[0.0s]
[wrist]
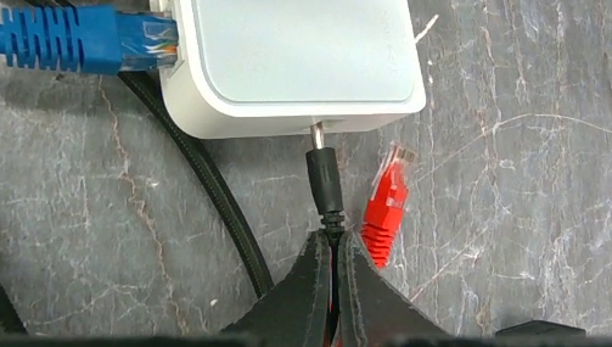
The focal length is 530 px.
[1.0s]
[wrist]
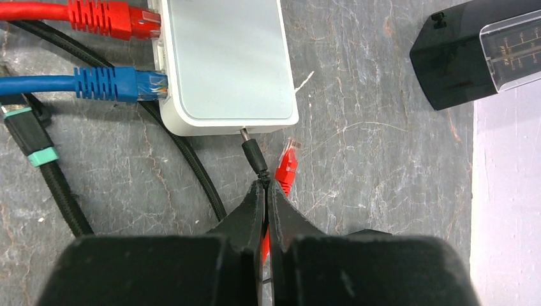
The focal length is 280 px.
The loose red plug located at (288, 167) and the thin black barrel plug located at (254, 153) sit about 5 centimetres from each other.
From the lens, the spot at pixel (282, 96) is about 15 centimetres away.
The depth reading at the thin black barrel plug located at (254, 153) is 14 centimetres.
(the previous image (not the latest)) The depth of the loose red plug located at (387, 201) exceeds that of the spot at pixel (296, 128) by 5 centimetres.
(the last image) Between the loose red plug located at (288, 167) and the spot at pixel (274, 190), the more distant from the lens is the loose red plug located at (288, 167).
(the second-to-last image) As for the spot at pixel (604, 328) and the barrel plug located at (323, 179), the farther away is the spot at pixel (604, 328).
